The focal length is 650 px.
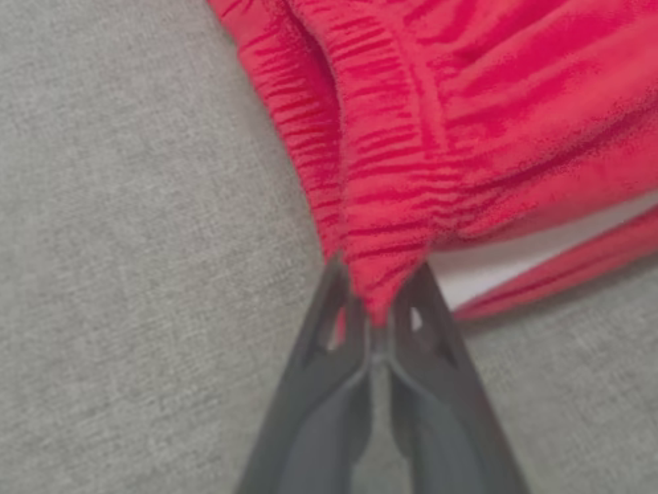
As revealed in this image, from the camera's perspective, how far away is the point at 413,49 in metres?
0.133

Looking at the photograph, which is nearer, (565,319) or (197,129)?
(565,319)

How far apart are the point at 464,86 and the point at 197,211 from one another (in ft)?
0.213

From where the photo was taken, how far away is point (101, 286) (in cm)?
14.4

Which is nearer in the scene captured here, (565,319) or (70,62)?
(565,319)

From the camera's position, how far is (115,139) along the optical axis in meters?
0.163

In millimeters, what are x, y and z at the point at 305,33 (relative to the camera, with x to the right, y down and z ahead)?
(-6, -51, 156)

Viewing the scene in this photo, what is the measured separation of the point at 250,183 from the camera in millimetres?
151

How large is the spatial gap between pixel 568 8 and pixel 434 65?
32 mm

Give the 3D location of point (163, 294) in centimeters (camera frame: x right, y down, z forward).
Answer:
(-3.4, 1.0, 14.1)

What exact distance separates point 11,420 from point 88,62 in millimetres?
93

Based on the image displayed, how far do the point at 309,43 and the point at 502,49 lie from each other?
49 mm

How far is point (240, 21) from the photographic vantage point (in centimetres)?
16.7

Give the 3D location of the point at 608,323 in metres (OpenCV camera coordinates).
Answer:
(0.055, 0.015, 0.128)

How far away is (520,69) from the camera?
0.412 feet

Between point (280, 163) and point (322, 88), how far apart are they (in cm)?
2.0

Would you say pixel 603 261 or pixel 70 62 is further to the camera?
pixel 70 62

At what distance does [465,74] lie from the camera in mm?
125

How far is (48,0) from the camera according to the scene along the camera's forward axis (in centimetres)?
19.5

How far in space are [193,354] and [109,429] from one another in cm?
2.0

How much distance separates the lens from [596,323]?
0.419 feet
